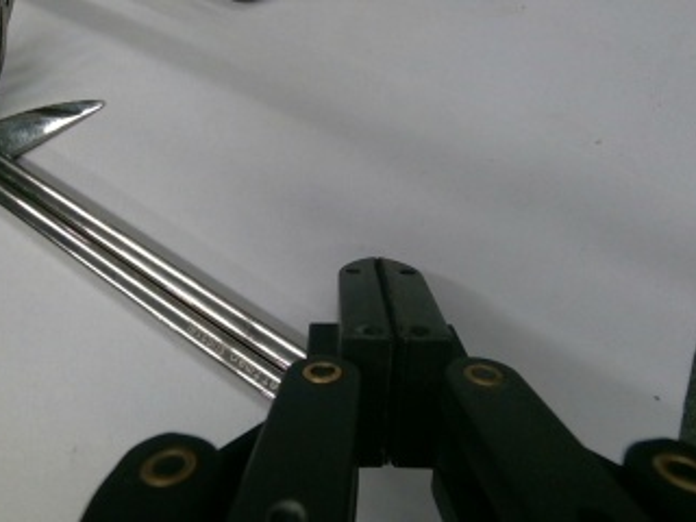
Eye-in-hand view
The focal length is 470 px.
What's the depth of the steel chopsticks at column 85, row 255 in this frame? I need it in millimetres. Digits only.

117

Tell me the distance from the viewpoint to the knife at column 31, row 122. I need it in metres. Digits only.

0.128

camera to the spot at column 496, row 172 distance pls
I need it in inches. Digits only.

4.9

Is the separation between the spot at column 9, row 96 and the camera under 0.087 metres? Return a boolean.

false

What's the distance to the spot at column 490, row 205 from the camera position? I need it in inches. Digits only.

4.8

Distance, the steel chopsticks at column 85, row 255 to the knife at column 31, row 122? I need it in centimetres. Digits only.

4.5

